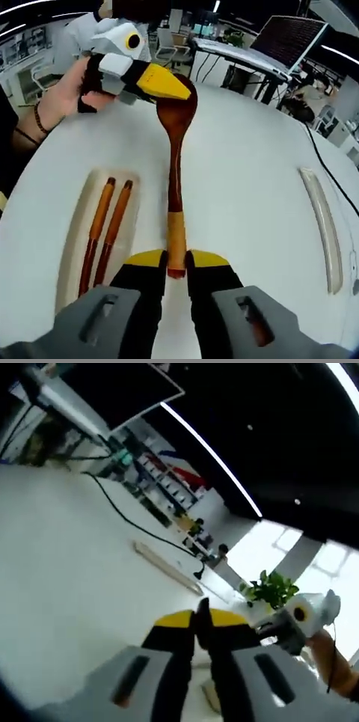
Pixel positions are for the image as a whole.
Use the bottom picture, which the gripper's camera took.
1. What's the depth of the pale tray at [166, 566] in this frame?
40 centimetres.
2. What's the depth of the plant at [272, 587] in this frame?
88 centimetres.
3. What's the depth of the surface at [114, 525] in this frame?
33 centimetres.
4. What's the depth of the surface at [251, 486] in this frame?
376 centimetres.
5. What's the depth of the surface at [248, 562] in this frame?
361 centimetres.
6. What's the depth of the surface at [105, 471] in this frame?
351 centimetres.
